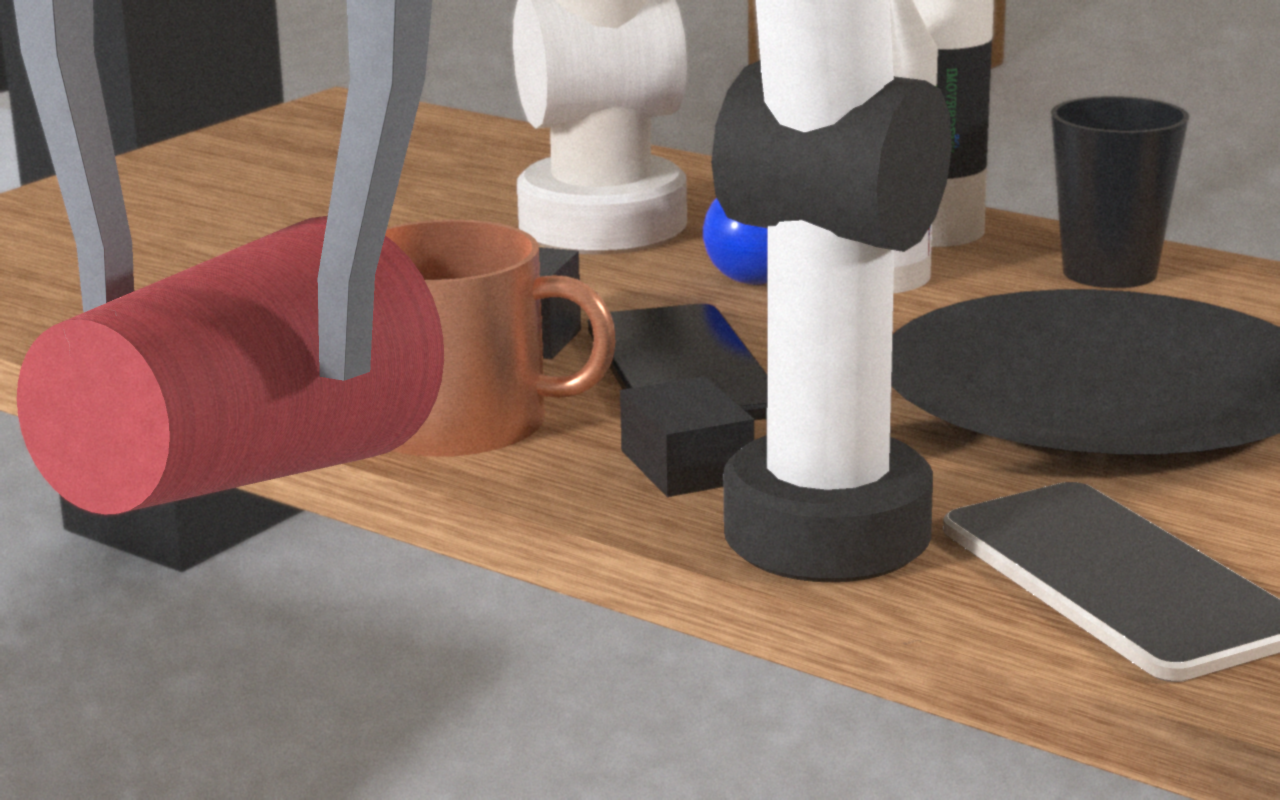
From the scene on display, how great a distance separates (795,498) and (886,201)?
13.0 centimetres

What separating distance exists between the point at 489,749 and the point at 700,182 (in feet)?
3.132

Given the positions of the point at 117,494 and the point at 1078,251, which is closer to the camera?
the point at 117,494

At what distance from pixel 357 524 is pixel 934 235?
1.391 feet

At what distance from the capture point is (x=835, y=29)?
85.7 cm

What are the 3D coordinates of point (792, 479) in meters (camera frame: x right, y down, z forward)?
(0.062, 0.032, 0.942)

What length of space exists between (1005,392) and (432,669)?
138.1 cm

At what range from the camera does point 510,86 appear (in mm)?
4587

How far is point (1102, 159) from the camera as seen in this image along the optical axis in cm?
122.0

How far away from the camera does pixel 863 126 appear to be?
2.853ft

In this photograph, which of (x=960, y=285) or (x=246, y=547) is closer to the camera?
(x=960, y=285)

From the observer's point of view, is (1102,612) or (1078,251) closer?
(1102,612)

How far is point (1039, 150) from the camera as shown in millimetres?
4109

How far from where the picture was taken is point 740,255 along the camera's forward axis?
1241 millimetres

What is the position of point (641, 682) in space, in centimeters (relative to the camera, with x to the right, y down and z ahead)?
(0.2, 28.9, 237.1)

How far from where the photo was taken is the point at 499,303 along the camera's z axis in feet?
3.424

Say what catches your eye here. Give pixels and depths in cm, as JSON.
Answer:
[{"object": "plate", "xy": [1094, 370], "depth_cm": 113.4}, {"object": "phone", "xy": [1122, 579], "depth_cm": 91.7}]

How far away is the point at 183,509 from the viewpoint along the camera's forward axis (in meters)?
2.597
